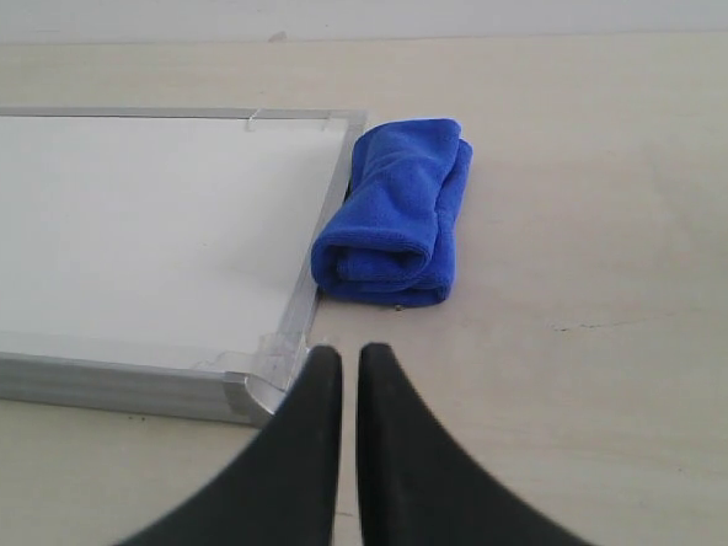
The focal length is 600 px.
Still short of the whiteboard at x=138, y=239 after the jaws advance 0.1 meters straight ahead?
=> yes
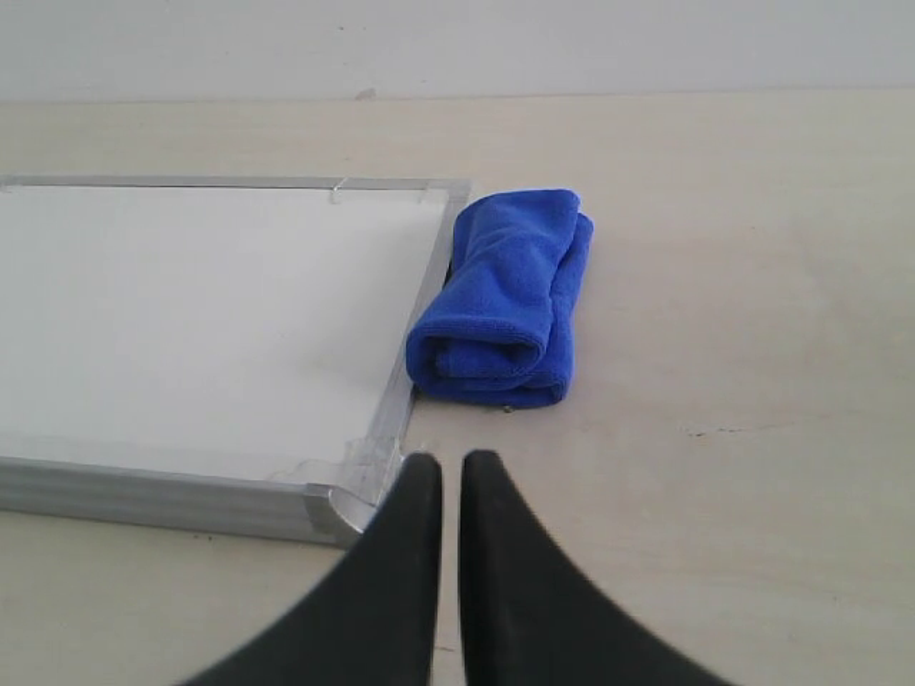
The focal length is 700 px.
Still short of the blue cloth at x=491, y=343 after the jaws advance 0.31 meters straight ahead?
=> no
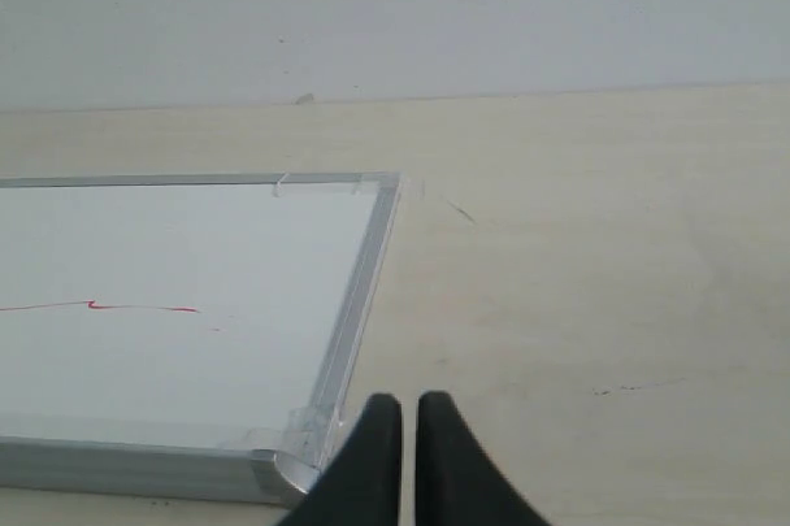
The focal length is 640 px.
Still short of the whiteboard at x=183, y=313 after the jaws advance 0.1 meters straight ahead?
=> yes
